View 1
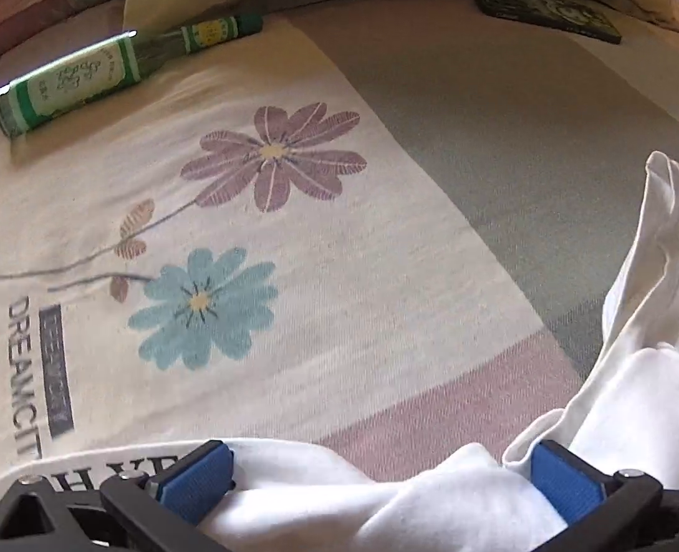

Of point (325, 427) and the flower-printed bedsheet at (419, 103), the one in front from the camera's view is point (325, 427).
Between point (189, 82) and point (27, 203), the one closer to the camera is point (27, 203).
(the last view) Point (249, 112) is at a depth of 0.305 metres.
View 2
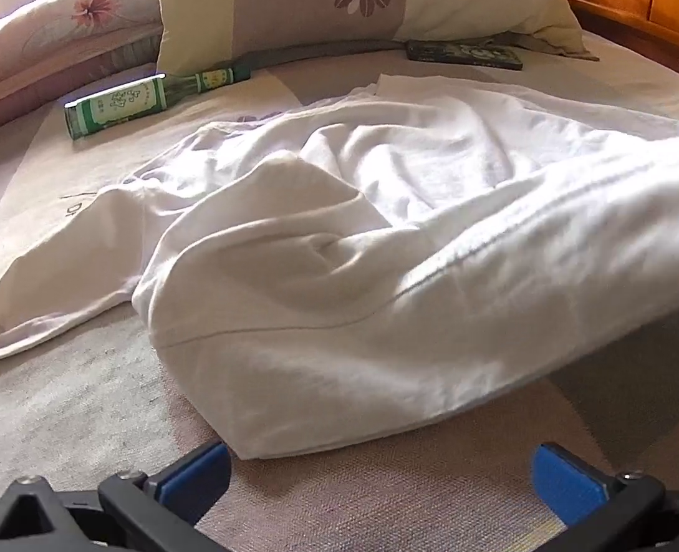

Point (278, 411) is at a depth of 0.185 metres.
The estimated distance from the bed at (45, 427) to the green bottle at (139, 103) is 0.442 metres.
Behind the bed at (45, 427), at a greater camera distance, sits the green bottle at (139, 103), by 0.316 metres.
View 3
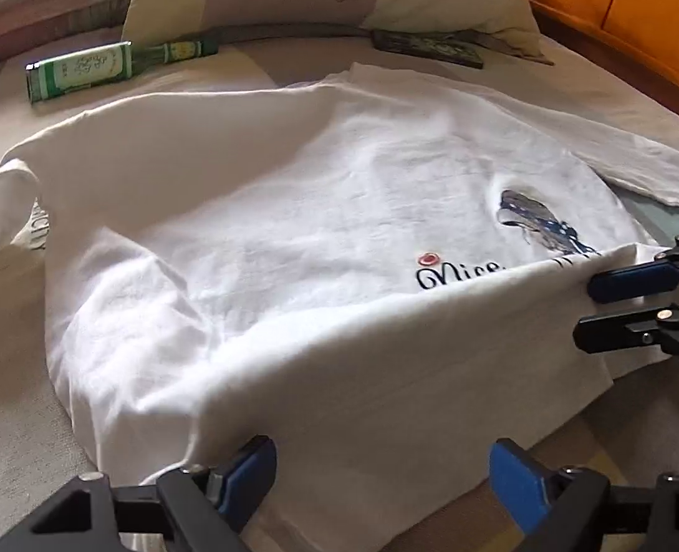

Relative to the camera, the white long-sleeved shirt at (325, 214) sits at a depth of 0.307 metres.
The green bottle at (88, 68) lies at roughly 0.450 metres from the camera.
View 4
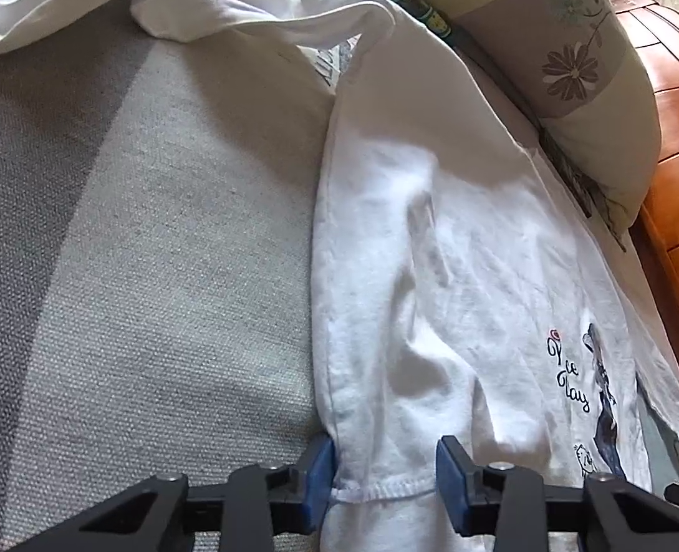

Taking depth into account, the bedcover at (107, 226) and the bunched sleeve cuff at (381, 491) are 0.128 metres apart.
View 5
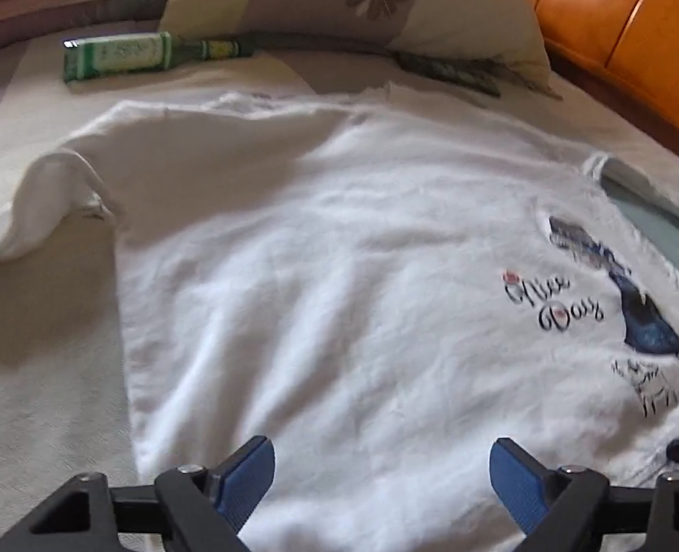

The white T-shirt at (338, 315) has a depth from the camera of 0.241 metres.
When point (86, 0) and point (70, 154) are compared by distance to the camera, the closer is point (70, 154).
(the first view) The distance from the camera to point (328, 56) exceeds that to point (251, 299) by 0.127 metres.
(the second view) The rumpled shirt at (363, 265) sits 0.197 metres from the camera.
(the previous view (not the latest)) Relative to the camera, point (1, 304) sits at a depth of 0.106 metres.
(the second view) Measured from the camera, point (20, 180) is 0.444 metres away.
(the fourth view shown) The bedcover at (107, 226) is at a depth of 0.140 metres.
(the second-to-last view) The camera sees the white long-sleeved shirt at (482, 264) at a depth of 0.308 metres.
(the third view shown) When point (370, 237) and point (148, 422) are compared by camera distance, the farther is point (370, 237).
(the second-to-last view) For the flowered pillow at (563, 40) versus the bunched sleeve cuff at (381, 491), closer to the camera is the bunched sleeve cuff.
